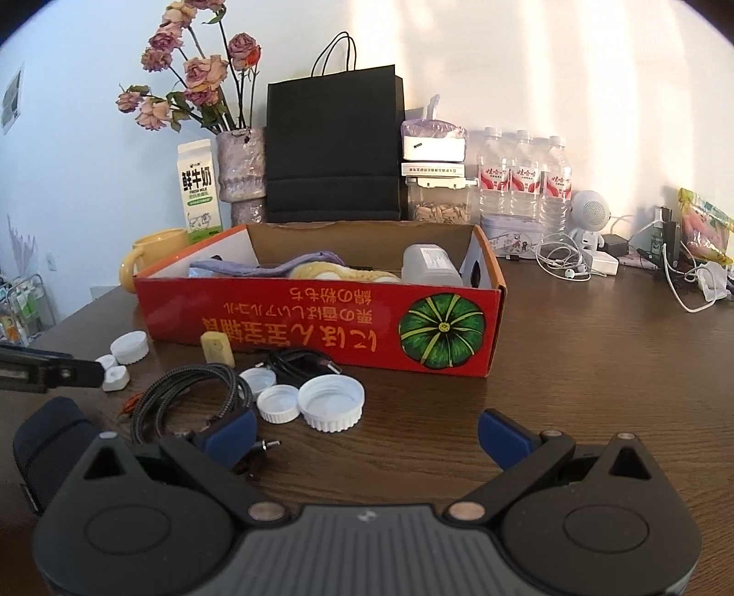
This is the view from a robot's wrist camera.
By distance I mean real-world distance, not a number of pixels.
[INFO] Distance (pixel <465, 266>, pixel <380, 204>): 227 mm.
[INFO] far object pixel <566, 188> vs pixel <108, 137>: Pixel <108, 137>.
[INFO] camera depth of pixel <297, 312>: 248 mm.
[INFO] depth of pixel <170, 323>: 287 mm.
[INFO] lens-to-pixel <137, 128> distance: 694 mm.
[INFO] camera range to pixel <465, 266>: 410 mm.
